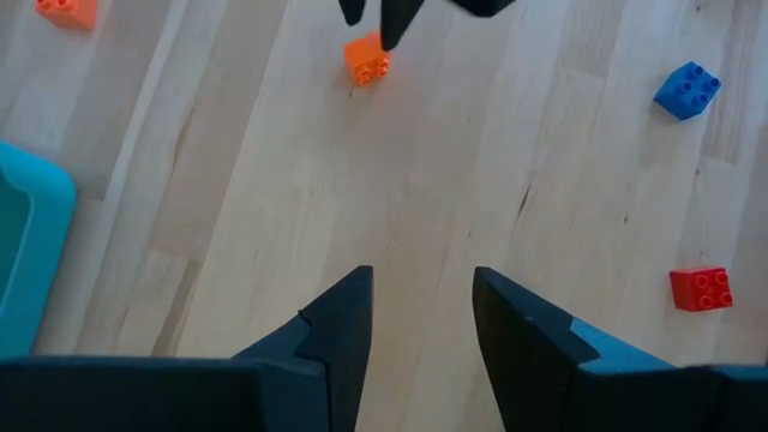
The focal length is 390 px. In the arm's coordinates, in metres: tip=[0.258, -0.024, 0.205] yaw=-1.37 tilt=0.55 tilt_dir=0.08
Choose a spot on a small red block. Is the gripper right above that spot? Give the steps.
Small red block: at (700, 283)
Where the gripper would land: (381, 293)
Offset right in the picture ≈ 0.254 m
Offset up in the picture ≈ 0.006 m
Picture right, in the arm's axes = (cos(yaw), sin(yaw)) = (cos(-1.37), sin(-1.37)) = (0.199, -0.980)
Picture up, in the arm's axes = (-sin(yaw), cos(yaw)) = (0.980, 0.199)
Move = offset right × picture right + offset up × picture up = 0.254 × (0.199, -0.980) + 0.006 × (0.980, 0.199) = (0.056, -0.248) m
Goal = tip + move = (0.258, -0.024) + (0.056, -0.248) = (0.314, -0.272) m
Length of the move = √(0.056² + (-0.248)²) = 0.254 m
Lined up (within 0.02 m)? 0.254 ≥ 0.02, so no
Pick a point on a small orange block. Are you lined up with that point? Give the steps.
Small orange block: at (366, 58)
Where the gripper would land: (381, 293)
Offset right in the picture ≈ -0.015 m
Offset up in the picture ≈ 0.187 m
Picture right, in the arm's axes = (cos(yaw), sin(yaw)) = (cos(-1.37), sin(-1.37)) = (0.199, -0.980)
Picture up, in the arm's axes = (-sin(yaw), cos(yaw)) = (0.980, 0.199)
Move = offset right × picture right + offset up × picture up = -0.015 × (0.199, -0.980) + 0.187 × (0.980, 0.199) = (0.180, 0.052) m
Goal = tip + move = (0.258, -0.024) + (0.180, 0.052) = (0.438, 0.028) m
Length of the move = √(0.180² + 0.052²) = 0.187 m
Lined up (within 0.02 m)? 0.187 ≥ 0.02, so no
